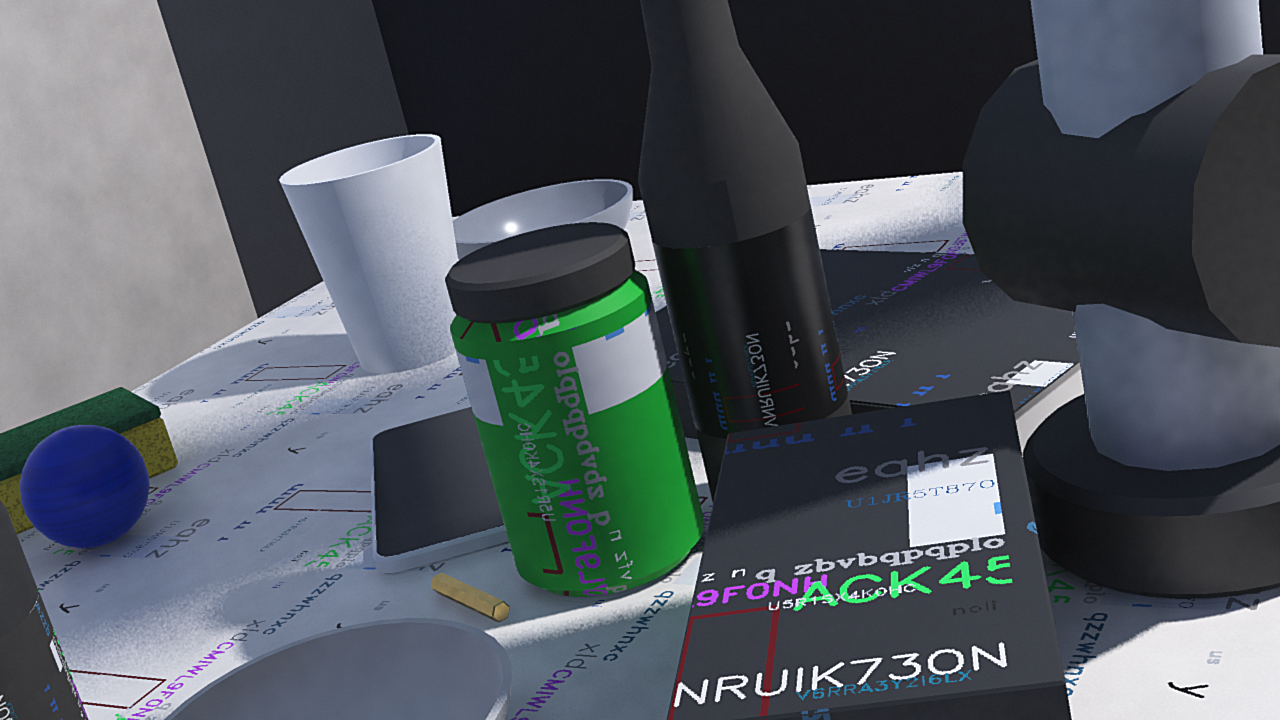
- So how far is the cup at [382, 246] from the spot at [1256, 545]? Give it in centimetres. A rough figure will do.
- 51 cm
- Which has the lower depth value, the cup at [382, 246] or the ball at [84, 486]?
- the ball
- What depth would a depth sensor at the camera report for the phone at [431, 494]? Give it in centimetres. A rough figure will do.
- 72 cm
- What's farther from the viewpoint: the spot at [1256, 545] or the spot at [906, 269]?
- the spot at [906, 269]
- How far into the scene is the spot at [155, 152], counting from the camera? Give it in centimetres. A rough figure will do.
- 131 cm
